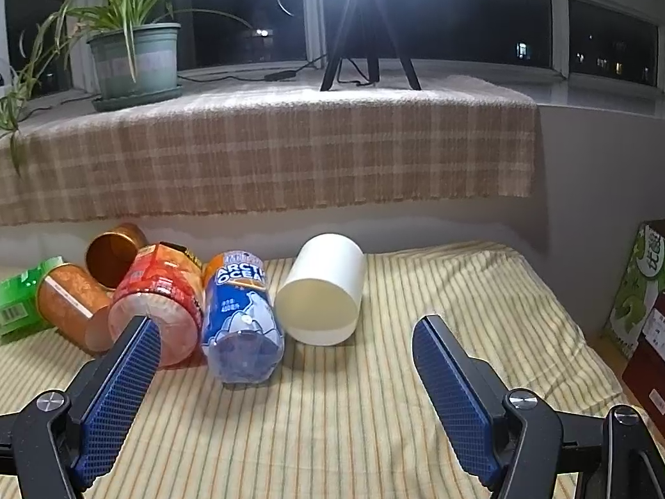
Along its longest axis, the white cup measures 0.11 m.
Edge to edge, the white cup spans 0.07 m.
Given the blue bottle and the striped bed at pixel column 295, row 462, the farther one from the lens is the blue bottle.
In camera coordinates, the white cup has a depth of 0.32 m.
